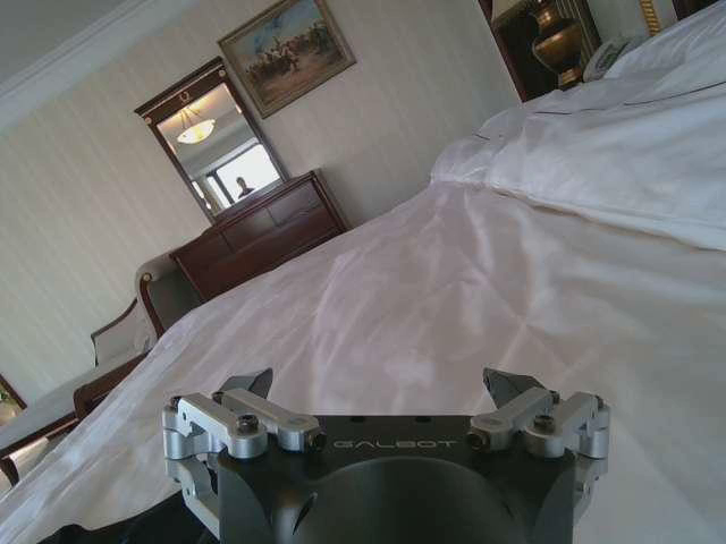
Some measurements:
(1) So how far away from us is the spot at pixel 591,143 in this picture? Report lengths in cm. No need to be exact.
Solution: Its depth is about 53 centimetres.
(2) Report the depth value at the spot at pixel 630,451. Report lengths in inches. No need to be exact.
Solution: The spot at pixel 630,451 sits about 9 inches away.
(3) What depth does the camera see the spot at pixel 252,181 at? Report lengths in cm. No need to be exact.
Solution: Depth: 338 centimetres.
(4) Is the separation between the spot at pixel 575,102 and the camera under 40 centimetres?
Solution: nope
